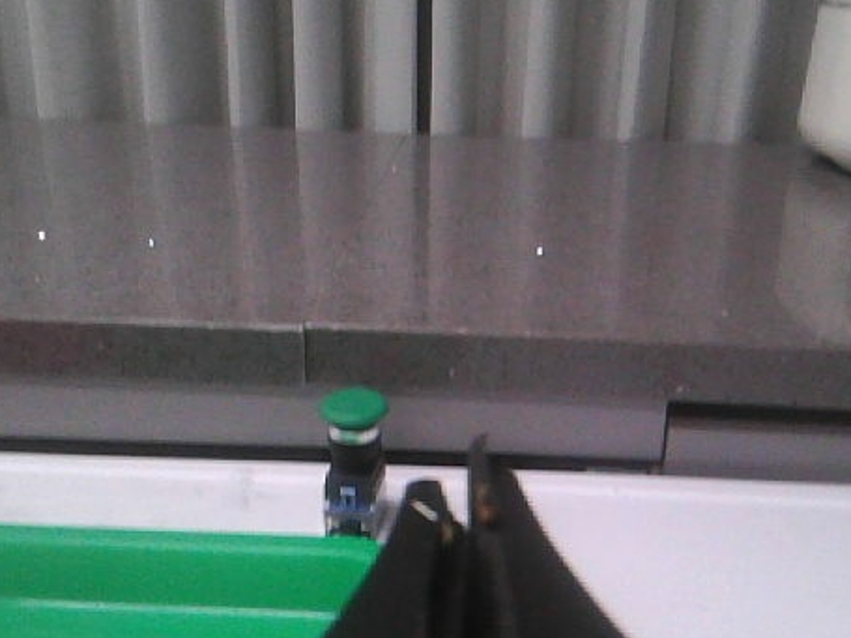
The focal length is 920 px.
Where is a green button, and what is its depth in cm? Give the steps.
Location: (350, 408)
Opposite edges: (320, 408), (388, 408)
Size in pixels = 388 - 320 = 68 px
Actual size: about 3.7 cm
Distance = focal length * actual size / size in pixels = 920 * 3.7 / 68 = 50.1 cm
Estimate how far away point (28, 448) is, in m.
0.61
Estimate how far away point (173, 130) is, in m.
1.10
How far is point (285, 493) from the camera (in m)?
0.56
